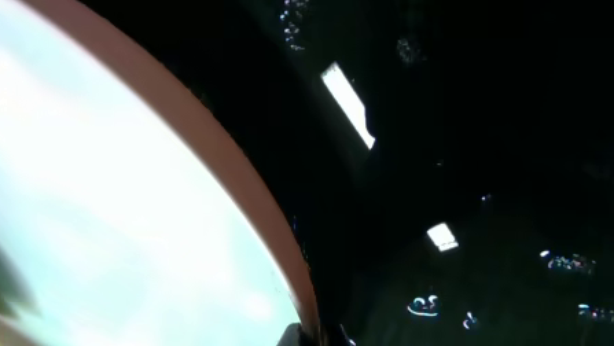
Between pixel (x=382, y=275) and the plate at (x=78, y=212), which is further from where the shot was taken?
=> The plate at (x=78, y=212).
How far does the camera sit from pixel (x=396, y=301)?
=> ~10.6 centimetres.
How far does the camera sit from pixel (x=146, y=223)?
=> ~11.4 centimetres.
